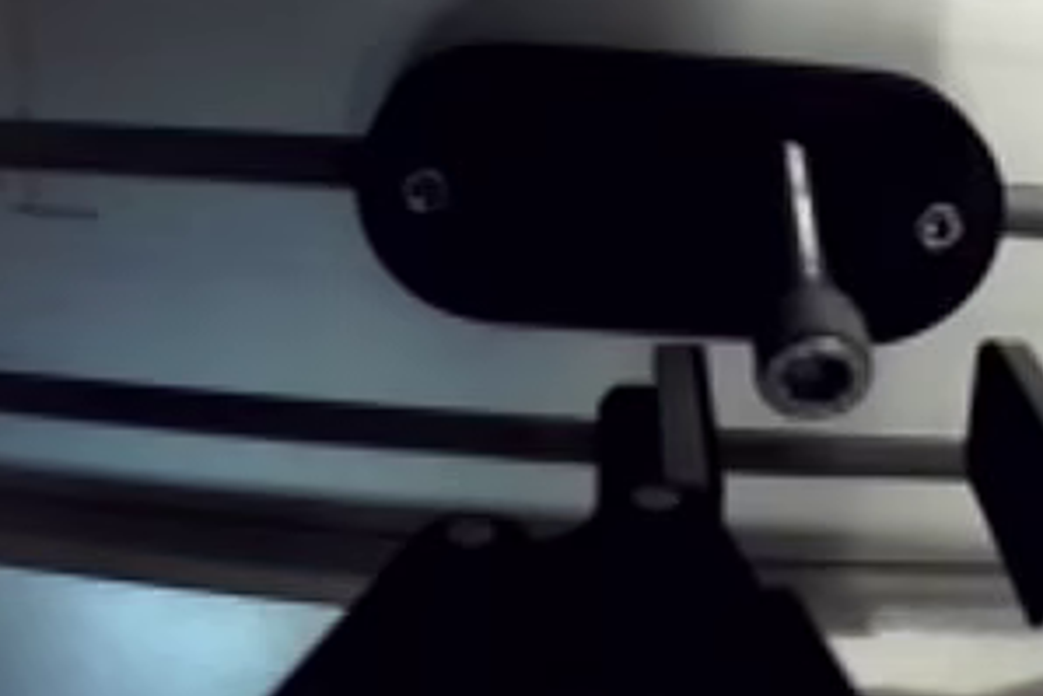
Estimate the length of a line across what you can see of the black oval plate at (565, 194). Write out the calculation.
True span ≈ 10.4 cm
Edge pixels: (357, 170), (1003, 221)
Span in the image = √((1003 − 357)² + (221 − 170)²) = 648 px
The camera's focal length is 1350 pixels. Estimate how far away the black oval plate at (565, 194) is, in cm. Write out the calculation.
Depth = focal length × true span / span in the image = 1350 × 10.4 / 648 = 21.7 cm
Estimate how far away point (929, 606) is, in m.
0.248
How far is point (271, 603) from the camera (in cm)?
23.8
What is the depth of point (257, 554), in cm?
24.3
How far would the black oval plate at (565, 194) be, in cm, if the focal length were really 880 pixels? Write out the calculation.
Depth = focal length × true span / span in the image = 880 × 10.4 / 648 = 14.1 cm
